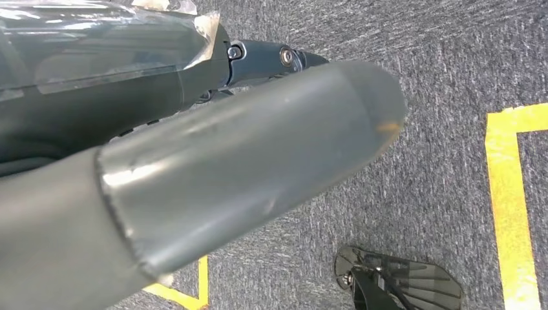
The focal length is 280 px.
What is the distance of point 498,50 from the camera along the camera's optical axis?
36.8 centimetres

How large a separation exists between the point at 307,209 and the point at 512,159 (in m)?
0.315

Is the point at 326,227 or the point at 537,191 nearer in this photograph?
the point at 537,191

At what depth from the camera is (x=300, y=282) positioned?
54.8 centimetres

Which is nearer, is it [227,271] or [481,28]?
[481,28]

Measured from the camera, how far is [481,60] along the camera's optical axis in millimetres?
378

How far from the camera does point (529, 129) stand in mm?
356

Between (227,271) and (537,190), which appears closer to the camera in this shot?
(537,190)

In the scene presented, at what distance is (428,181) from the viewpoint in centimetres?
42.0

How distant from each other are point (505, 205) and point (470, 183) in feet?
0.160

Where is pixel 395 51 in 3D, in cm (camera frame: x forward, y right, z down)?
(43.5, 19.1, -16.6)

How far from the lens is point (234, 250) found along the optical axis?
0.636 m

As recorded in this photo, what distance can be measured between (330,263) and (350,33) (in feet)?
1.332

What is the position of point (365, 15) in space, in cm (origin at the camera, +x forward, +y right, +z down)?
(45.7, 15.0, -23.4)

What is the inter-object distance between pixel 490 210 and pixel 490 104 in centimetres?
14.4

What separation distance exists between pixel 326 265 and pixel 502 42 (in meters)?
0.433

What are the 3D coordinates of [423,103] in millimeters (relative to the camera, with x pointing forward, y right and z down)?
(419, 225, -82)

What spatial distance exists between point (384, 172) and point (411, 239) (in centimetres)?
11.2

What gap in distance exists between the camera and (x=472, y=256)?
39.5cm

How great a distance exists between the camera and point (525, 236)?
1.190 feet

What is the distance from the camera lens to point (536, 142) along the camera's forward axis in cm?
35.2
